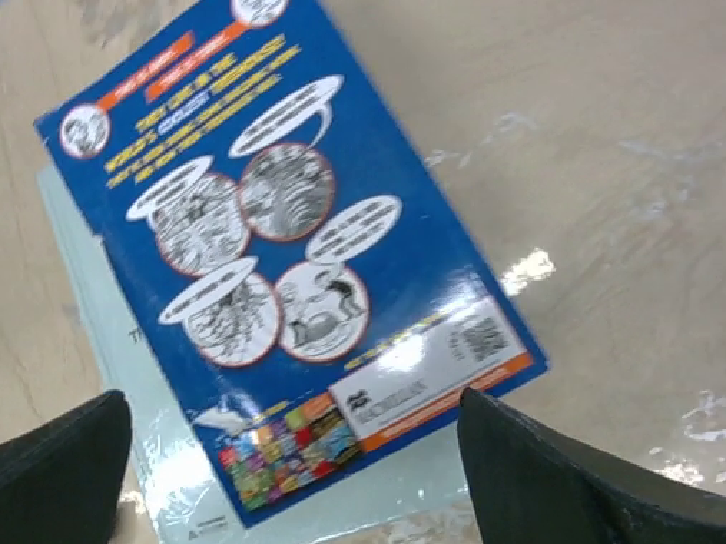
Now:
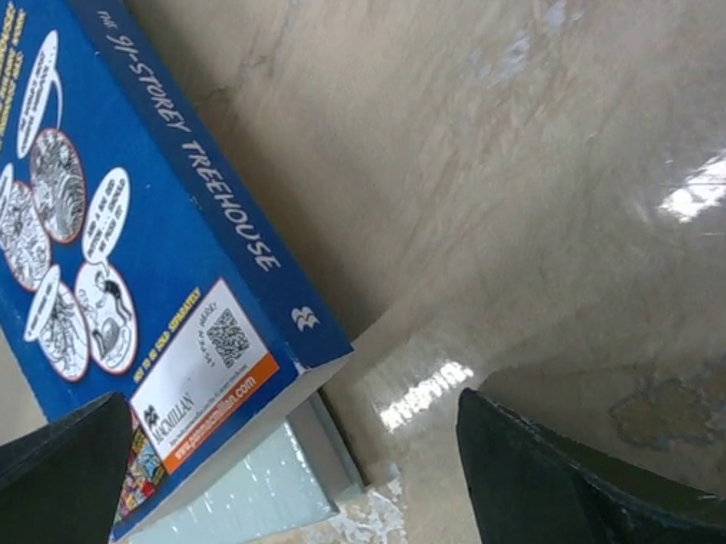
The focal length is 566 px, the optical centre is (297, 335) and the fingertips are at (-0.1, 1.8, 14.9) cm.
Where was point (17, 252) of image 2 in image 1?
[182, 236]
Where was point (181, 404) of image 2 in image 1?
[408, 389]
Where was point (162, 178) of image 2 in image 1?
[445, 214]
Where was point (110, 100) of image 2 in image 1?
[395, 146]
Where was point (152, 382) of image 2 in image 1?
[371, 371]
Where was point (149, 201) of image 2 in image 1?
[422, 227]
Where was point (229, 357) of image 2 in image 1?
[481, 353]
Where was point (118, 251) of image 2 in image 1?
[362, 258]
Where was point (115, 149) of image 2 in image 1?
[389, 181]
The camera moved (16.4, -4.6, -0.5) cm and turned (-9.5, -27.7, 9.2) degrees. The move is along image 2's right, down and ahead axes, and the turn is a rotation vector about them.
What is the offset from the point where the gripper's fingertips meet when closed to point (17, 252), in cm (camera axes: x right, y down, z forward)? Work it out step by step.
Match in image 1: (182, 236)
Lens distortion: small
Corrected for the turn = (182, 236) rotated by (9.5, 27.7, -9.2) degrees = (438, 130)
Parallax in x = 438 − 17 = 421 px
Pixels from centre = 438 − 297 = 141 px
Depth = (focal length × move right − pixels from centre × move ahead) / parallax = (566 × 16.4 − 141 × (-0.5)) / 421 = (9282.4 − (-70.5)) / 421 = 9352.9 / 421 = 22.2 cm
Right of the camera = (x − centre x) × depth / focal length = (17 − 297) × 22.2 / 566 = -11.0 cm
Down from the camera = (y − centre y) × depth / focal length = (252 − 335) × 22.2 / 566 = -3.3 cm
From the fingertips = (right, down, depth) − fingertips = (-11.0, -3.3, 22.2) − (-0.1, 1.8, 14.9) = (-10.9, -5.1, 7.3) cm
If I closed now, would that point be between the fingertips? no
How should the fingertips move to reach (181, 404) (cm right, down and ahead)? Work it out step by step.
Match in image 1: (408, 389)
Lens distortion: small
Corrected for the turn = (408, 389) rotated by (9.5, 27.7, -9.2) degrees = (753, 245)
Parallax in x = 753 − 181 = 572 px
Pixels from centre = 753 − 297 = 456 px
Depth = (focal length × move right − pixels from centre × move ahead) / parallax = (566 × 16.4 − 456 × (-0.5)) / 572 = (9282.4 − (-228)) / 572 = 9510.4 / 572 = 16.6 cm
Right of the camera = (x − centre x) × depth / focal length = (181 − 297) × 16.6 / 566 = -3.4 cm
Down from the camera = (y − centre y) × depth / focal length = (404 − 335) × 16.6 / 566 = 2.0 cm
From the fingertips = (right, down, depth) − fingertips = (-3.4, 2.0, 16.6) − (-0.1, 1.8, 14.9) = (-3.3, 0.2, 1.7) cm
If I closed now, would that point be between the fingertips? maybe
